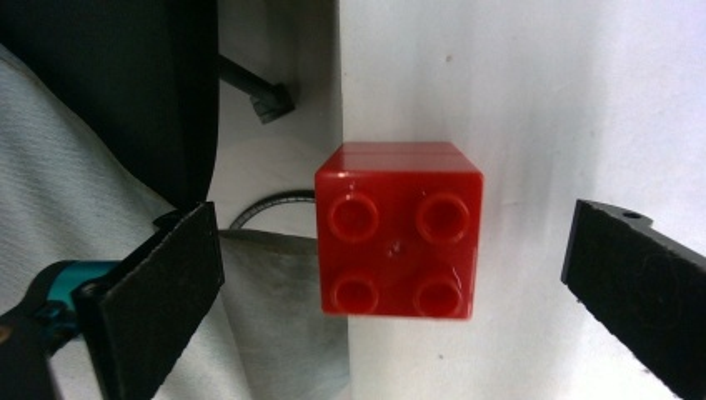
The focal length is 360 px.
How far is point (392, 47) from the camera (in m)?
0.10
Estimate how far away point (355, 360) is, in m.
0.12
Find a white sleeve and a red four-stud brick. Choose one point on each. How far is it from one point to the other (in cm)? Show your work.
White sleeve: at (100, 207), depth ≈ 20.2 cm
Red four-stud brick: at (398, 229), depth ≈ 7.0 cm
Gap across the image ≈ 15.0 cm
Depth gap = 20.2 - 7.0 = 13.2 cm
Straight-line distance = sqrt(gap across the image^2 + depth gap^2) = sqrt(15.0^2 + 13.2^2) = 20.0 cm
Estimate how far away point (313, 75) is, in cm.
58.8
